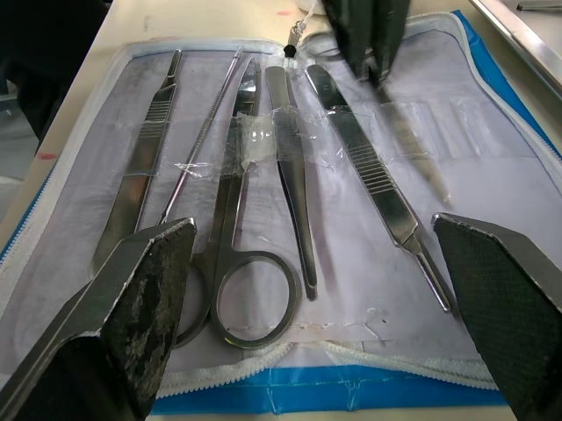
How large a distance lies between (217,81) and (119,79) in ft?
0.171

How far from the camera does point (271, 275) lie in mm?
93

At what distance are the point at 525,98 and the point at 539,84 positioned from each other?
0.013 m

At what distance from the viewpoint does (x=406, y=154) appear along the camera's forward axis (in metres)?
0.116

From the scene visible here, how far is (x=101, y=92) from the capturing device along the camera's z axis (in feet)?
0.515

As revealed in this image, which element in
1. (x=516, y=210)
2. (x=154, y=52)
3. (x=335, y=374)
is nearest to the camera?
(x=335, y=374)

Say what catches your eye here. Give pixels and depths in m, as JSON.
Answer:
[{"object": "instruments", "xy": [291, 166], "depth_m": 0.114}]

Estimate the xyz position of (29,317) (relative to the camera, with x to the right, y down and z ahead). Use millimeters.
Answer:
(-67, 29, 89)

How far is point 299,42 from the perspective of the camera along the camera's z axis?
166mm

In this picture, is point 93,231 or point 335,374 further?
point 93,231

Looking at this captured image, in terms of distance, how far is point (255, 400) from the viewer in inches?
2.98

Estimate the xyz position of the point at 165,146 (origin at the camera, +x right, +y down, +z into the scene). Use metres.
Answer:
(-0.043, -0.022, 0.127)

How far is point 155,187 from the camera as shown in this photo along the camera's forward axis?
0.115 m

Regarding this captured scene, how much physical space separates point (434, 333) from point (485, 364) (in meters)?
0.011

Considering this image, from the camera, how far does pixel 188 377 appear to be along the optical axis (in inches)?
3.07

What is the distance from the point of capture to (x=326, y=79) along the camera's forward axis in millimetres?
144

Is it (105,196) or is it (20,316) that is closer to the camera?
(20,316)

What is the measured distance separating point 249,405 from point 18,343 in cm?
6.1
